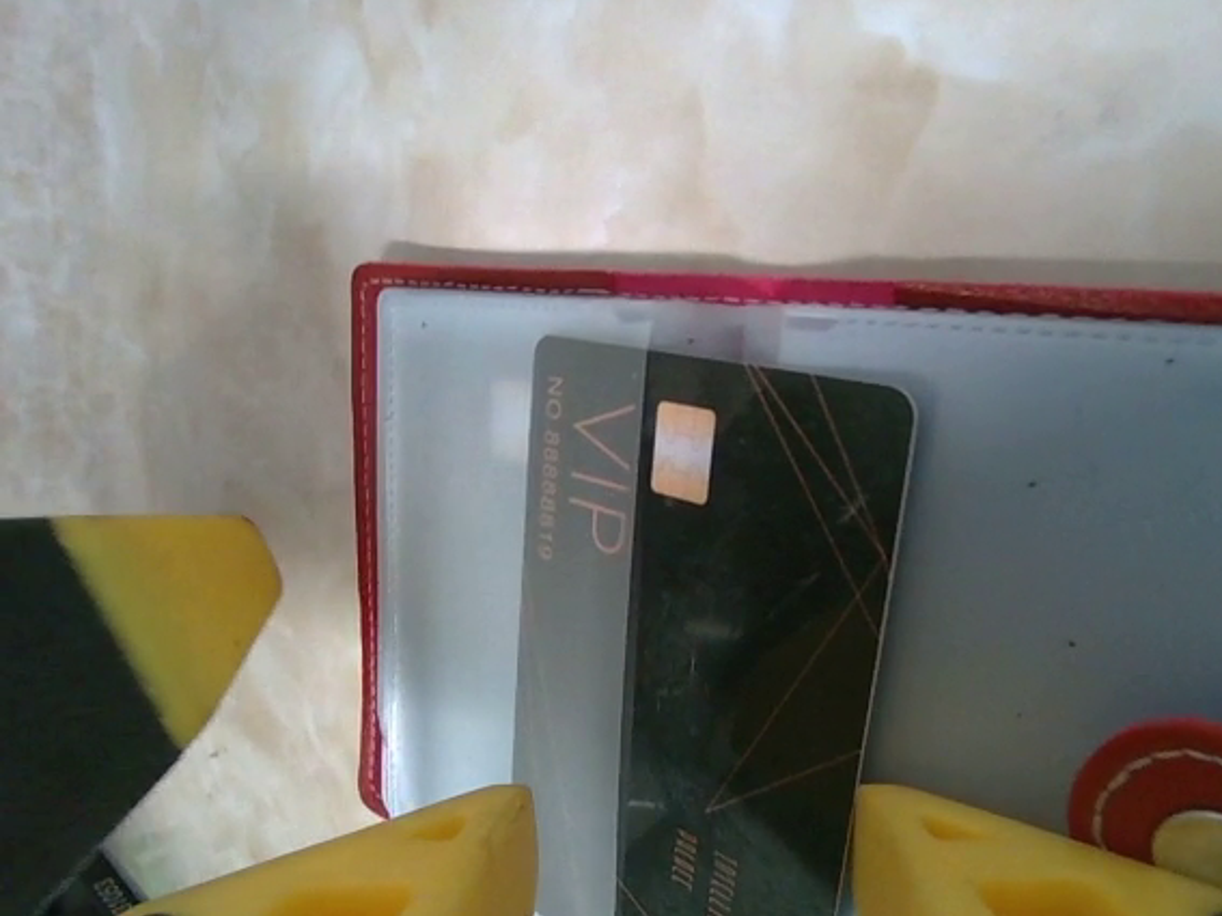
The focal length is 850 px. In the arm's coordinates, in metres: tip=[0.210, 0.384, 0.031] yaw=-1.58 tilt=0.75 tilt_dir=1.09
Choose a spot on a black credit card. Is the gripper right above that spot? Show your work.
Black credit card: at (733, 628)
Where the gripper would land: (765, 784)
Gap right in the image ≈ -0.005 m
Gap up in the image ≈ 0.019 m
Image right, in the arm's axes = (cos(yaw), sin(yaw)) = (cos(-1.58), sin(-1.58)) = (-0.009, -1.000)
Image up, in the arm's axes = (-sin(yaw), cos(yaw)) = (1.000, -0.009)
Move = gap right * image right + gap up * image up = -0.005 * (-0.009, -1.000) + 0.019 * (1.000, -0.009) = (0.019, 0.005) m
New position = tip + move = (0.210, 0.384) + (0.019, 0.005) = (0.229, 0.389) m
Distance to move = sqrt(0.019^2 + 0.005^2) = 0.01965 m
Lined up (within 0.02 m)? 0.01965 < 0.02, so yes
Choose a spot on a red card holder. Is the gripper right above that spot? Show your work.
Red card holder: at (369, 542)
Where the gripper would land: (765, 784)
Gap right in the image ≈ -0.090 m
Gap up in the image ≈ 0.020 m
Image right, in the arm's axes = (cos(yaw), sin(yaw)) = (cos(-1.58), sin(-1.58)) = (-0.009, -1.000)
Image up, in the arm's axes = (-sin(yaw), cos(yaw)) = (1.000, -0.009)
Move = gap right * image right + gap up * image up = -0.090 * (-0.009, -1.000) + 0.020 * (1.000, -0.009) = (0.021, 0.090) m
New position = tip + move = (0.210, 0.384) + (0.021, 0.090) = (0.231, 0.474) m
Distance to move = sqrt(0.021^2 + 0.090^2) = 0.092 m
Lined up (within 0.02 m)? 0.092 >= 0.02, so no
